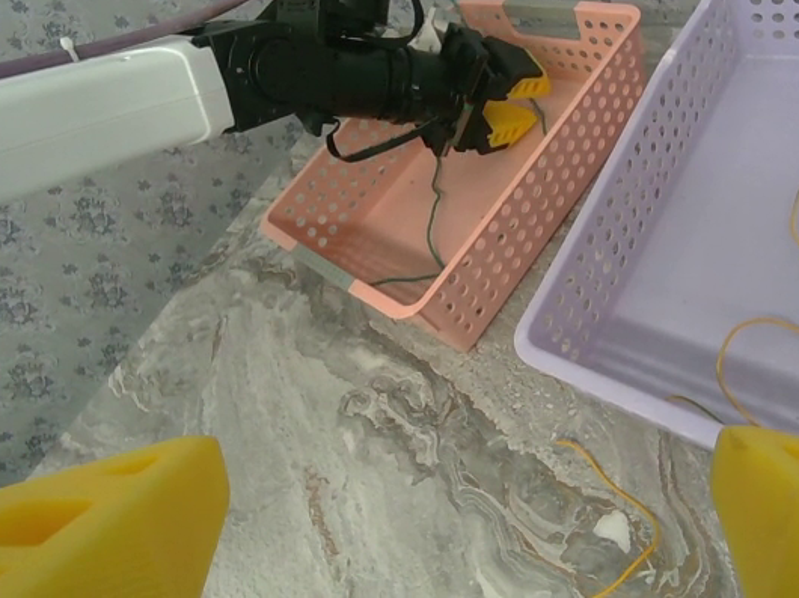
Q: if the gripper shifts left, is it moving toward the purple basket located at (611, 252)? Yes or no?
A: No.
Q: To bring the pink basket located at (475, 312) to the purple basket located at (611, 252), is the motion to the right or to the left in the image?
A: Right.
Q: Say the robot moves its gripper 5.7 inches forward in the direction it's pointing. Would the fingertips end up short of where they'd be level with the purple basket located at (611, 252)? Yes or no?
A: Yes.
